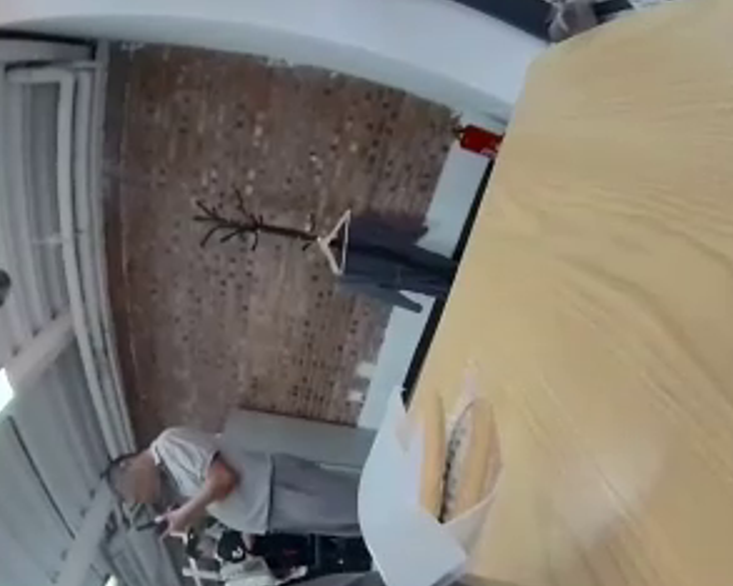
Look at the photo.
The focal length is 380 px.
Question: What's the distance from my viewpoint to the spot at (x=236, y=201)?
Answer: approximately 8.4 ft

Question: What distance is the spot at (x=206, y=226) from the camera at?
Answer: approximately 8.6 ft

Question: Determine whether the spot at (x=196, y=502) or the spot at (x=441, y=98) is closer to the camera.
Answer: the spot at (x=196, y=502)

Question: Say the depth of the spot at (x=171, y=201).
Answer: approximately 8.3 ft

Question: If I'm looking through this camera, how far away is the spot at (x=66, y=299)?
Answer: approximately 8.9 ft

Question: The spot at (x=253, y=81) — depth?
Answer: approximately 7.4 ft

